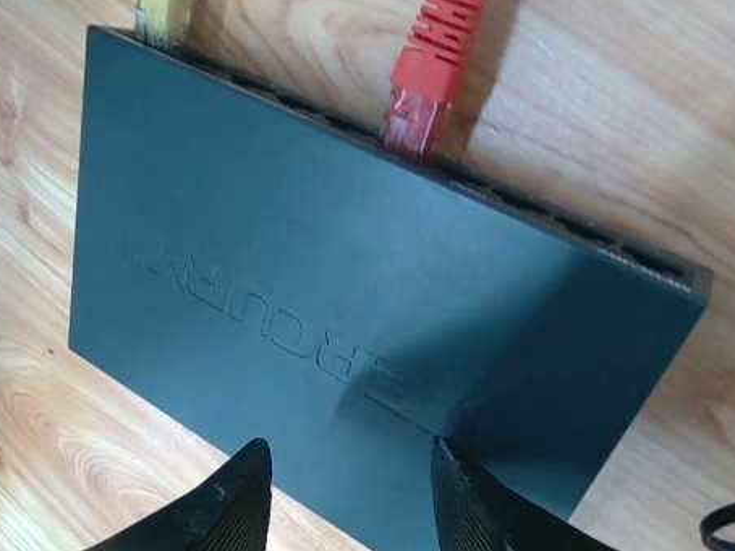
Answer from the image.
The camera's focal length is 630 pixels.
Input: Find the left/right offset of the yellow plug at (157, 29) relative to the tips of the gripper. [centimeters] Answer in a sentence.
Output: The TCP must translate sideways to align with the yellow plug at (157, 29), by 4.9 centimeters left.
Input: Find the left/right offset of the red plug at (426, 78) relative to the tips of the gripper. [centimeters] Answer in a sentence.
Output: The TCP must translate sideways to align with the red plug at (426, 78), by 1.5 centimeters right.
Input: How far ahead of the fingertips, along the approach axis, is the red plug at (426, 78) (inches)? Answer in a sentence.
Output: In the gripper's forward direction, the gap from the tips to the red plug at (426, 78) measures 1.8 inches.
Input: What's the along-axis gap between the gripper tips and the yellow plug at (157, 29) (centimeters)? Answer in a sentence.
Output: Counting only the direction the gripper points, the yellow plug at (157, 29) is ahead of the jaw tips by 8.5 centimeters.
